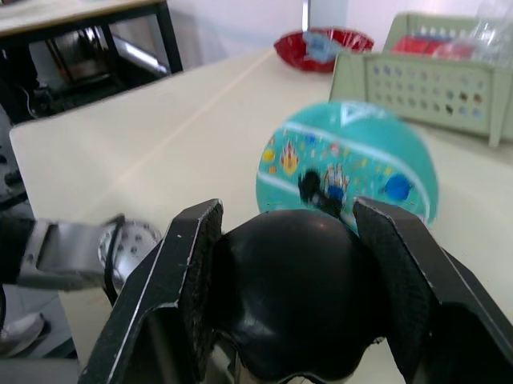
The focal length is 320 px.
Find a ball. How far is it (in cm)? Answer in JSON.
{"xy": [362, 151], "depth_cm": 25.4}
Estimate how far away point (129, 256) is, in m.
0.276
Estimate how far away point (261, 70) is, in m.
0.770
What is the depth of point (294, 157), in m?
0.281
